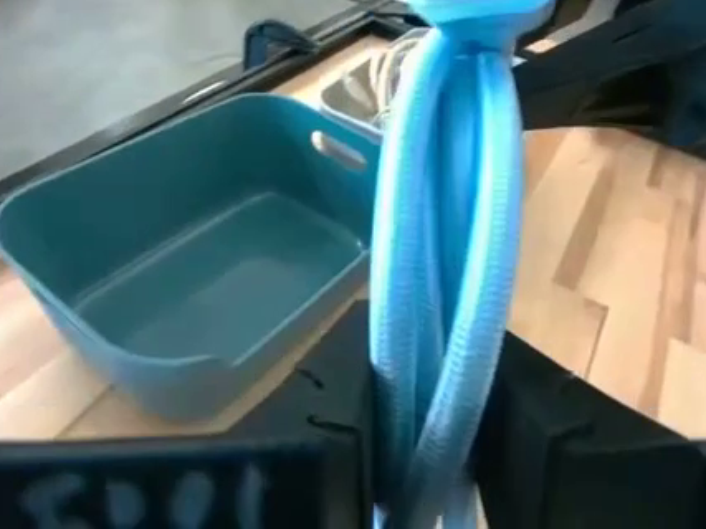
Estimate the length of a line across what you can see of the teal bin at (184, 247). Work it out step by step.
Real size ≈ 15.3 cm
Opposite edges: (135, 139), (301, 336)
Size in the image = √((301 − 135)² + (336 − 139)²) = 258 px
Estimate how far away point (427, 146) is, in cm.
7.8
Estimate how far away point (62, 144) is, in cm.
181.1
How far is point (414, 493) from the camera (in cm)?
7.4
